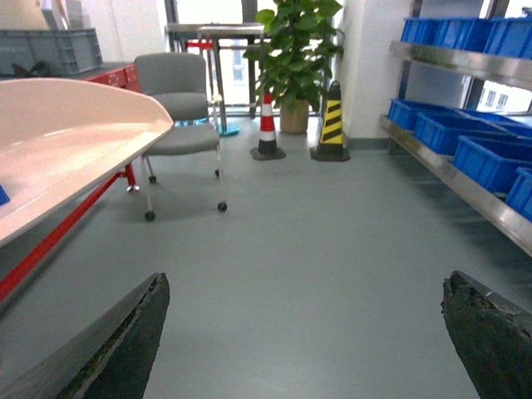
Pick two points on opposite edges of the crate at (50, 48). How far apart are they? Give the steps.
True size ~ 20.3 cm
Edges: (50, 31), (51, 70)
Apparent size = sqrt((51 - 50)**2 + (70 - 31)**2) = 39 px
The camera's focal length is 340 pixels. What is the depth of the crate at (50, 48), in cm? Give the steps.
Depth = focal length * true size / apparent size = 340 * 20.3 / 39 = 177.0 cm
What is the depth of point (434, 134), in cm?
202.0
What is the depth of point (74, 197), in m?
0.270
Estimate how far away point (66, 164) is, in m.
0.328
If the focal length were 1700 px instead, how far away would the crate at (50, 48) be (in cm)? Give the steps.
Depth = focal length * true size / apparent size = 1700 * 20.3 / 39 = 884.9 cm
